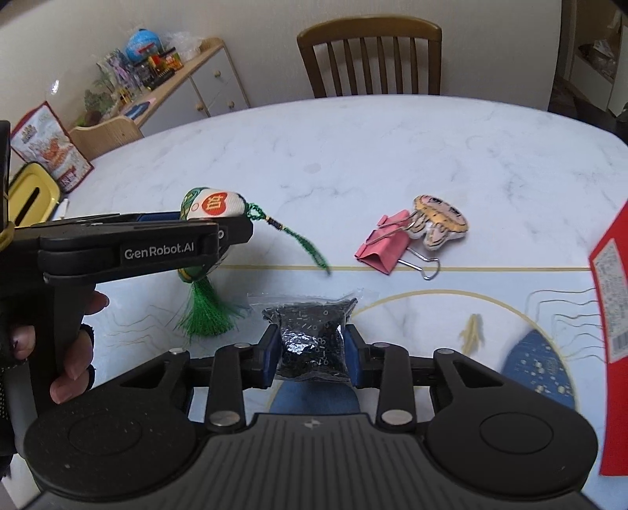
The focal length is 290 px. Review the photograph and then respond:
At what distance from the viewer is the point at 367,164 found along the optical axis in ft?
1.02

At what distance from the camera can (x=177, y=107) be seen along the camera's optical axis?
652 millimetres

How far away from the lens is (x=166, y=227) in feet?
0.38

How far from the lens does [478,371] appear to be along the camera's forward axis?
73 mm

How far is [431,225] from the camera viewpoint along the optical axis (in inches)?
8.60

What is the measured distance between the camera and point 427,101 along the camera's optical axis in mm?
360

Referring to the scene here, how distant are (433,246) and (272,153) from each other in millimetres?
239

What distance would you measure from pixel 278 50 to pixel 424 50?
512mm

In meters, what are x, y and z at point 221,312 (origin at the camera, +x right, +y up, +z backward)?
(-0.078, -0.044, -0.247)

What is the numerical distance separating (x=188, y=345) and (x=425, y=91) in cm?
101.0

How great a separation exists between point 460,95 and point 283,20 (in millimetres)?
715

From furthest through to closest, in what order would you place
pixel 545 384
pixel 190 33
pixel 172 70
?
pixel 190 33
pixel 172 70
pixel 545 384

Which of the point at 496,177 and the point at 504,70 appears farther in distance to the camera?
the point at 504,70

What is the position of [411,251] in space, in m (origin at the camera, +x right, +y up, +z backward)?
(0.084, 0.009, -0.238)

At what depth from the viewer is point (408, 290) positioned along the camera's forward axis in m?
0.22

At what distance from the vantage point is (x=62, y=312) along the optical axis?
0.10 meters

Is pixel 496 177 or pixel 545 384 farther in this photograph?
pixel 496 177

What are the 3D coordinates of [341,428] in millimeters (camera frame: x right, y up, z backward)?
(6, -35, -54)

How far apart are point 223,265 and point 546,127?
1.551 ft

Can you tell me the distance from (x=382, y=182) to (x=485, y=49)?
37.98 inches

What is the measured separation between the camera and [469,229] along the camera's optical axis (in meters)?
0.24

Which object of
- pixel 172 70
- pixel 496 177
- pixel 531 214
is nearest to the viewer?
pixel 531 214

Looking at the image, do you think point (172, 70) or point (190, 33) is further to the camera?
point (190, 33)
